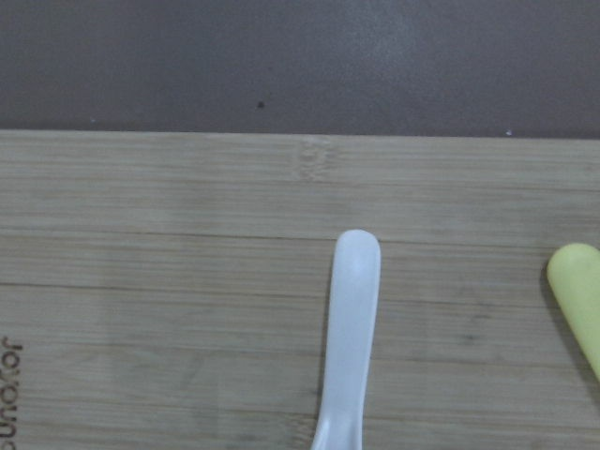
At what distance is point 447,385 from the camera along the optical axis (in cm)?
16.5

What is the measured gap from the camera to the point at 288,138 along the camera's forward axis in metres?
0.173

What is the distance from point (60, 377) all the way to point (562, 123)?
0.231 metres

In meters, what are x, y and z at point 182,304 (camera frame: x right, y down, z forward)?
(-0.047, 0.032, 0.172)

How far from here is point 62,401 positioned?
0.173 m

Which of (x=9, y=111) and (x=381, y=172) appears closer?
(x=381, y=172)

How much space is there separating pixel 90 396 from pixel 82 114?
0.393 feet

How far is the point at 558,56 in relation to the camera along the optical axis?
183 millimetres

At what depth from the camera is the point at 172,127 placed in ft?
0.626

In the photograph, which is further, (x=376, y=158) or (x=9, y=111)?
(x=9, y=111)

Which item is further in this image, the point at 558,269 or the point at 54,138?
the point at 54,138

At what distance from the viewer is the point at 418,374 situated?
166mm

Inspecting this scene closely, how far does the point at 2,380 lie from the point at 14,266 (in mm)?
46

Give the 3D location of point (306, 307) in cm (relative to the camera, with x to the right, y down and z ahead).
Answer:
(0.2, 3.3, 16.9)

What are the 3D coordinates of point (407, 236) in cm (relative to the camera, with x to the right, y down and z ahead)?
(4.1, 0.5, 16.8)

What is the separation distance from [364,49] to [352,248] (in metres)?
0.090

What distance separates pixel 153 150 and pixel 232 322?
0.076 meters

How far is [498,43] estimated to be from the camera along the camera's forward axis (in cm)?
18.5

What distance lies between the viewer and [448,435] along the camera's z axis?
16.5 centimetres

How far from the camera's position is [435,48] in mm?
186

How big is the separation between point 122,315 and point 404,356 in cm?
11.2
